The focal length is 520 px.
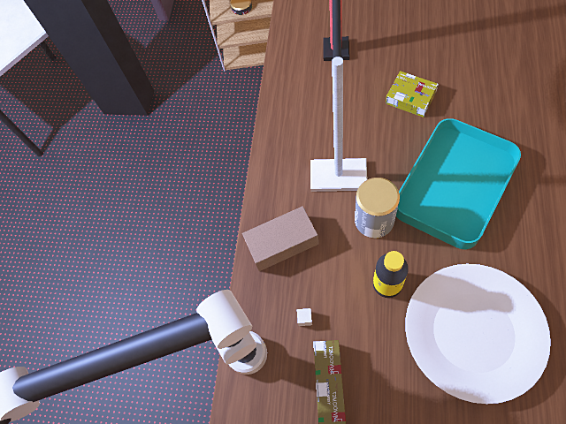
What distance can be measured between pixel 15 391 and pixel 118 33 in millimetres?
1561

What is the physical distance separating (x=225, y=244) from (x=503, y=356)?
4.171ft

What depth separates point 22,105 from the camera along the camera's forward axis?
93.44 inches

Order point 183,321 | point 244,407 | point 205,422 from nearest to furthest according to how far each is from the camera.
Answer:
1. point 183,321
2. point 244,407
3. point 205,422

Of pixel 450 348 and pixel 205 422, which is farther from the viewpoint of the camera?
pixel 205 422

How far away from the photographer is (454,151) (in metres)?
1.030

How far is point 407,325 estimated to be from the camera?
879 mm

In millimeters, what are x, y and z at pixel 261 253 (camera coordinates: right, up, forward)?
(-39, -74, 936)

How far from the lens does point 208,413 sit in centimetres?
172.9

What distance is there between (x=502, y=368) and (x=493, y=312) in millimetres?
94

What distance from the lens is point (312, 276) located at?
0.955m

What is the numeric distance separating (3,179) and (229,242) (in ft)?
3.442

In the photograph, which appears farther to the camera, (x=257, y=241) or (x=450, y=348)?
(x=257, y=241)

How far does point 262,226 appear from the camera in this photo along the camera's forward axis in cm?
95.7

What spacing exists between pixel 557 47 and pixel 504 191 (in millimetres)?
379

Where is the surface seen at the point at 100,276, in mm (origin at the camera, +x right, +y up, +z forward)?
(-698, -245, 1979)

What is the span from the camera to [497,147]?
102.3 cm

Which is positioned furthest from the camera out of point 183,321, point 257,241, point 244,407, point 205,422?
point 205,422

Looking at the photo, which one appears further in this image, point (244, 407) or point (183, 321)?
point (244, 407)

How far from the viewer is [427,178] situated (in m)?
1.011

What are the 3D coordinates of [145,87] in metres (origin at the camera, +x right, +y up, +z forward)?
(-0.593, 0.539, 2.230)

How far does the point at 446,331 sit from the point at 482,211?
0.242m

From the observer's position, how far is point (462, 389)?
2.733ft
